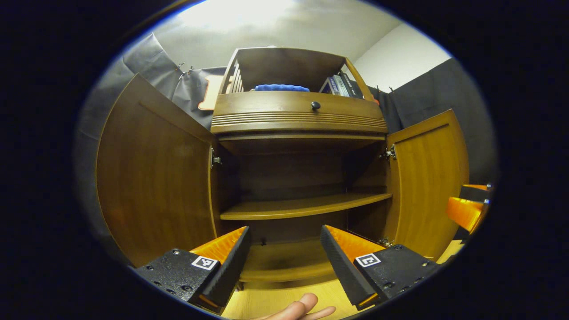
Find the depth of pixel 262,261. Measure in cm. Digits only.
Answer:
43.3
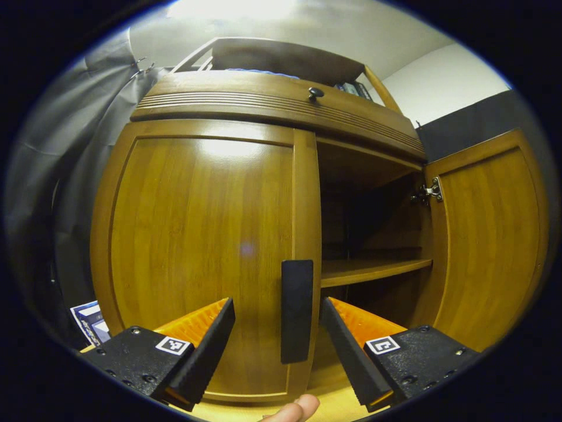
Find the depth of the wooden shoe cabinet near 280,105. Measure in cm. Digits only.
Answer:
22.9
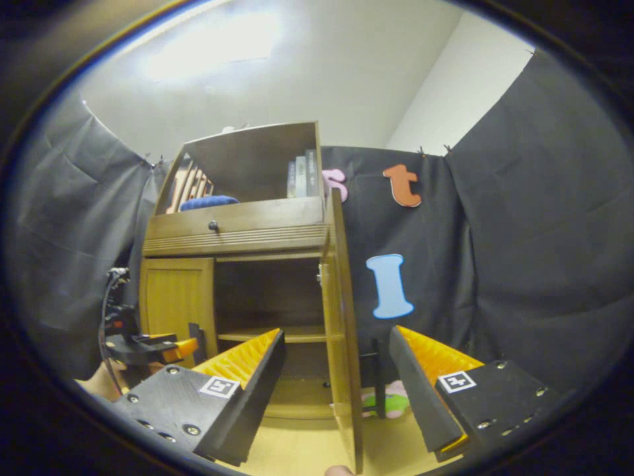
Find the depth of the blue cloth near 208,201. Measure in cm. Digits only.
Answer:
56.5
